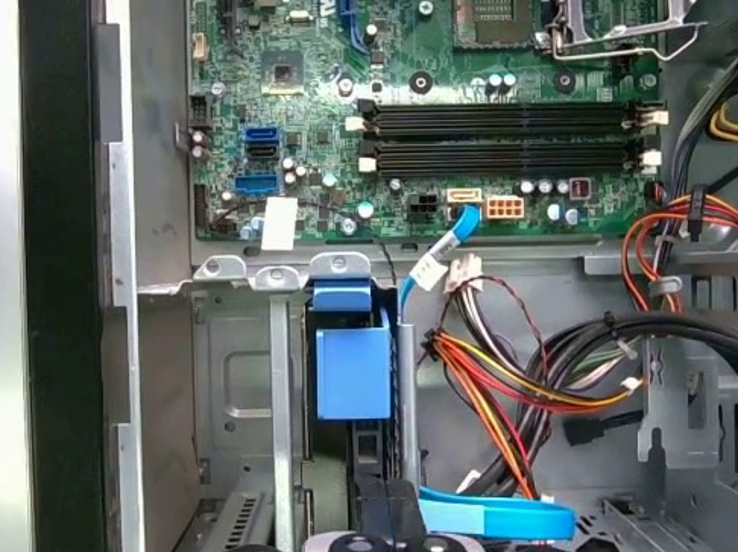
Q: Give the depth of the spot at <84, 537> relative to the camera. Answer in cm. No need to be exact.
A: The spot at <84, 537> sits about 15 centimetres away.
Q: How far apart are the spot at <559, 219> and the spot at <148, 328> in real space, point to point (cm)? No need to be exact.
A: Just about 21 centimetres.
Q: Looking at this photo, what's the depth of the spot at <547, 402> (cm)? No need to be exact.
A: Around 26 centimetres.
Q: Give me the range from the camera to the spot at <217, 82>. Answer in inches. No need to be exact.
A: About 12 inches from the camera.
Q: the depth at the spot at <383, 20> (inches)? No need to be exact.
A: Approximately 12 inches.
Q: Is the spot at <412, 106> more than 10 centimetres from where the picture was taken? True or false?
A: True.
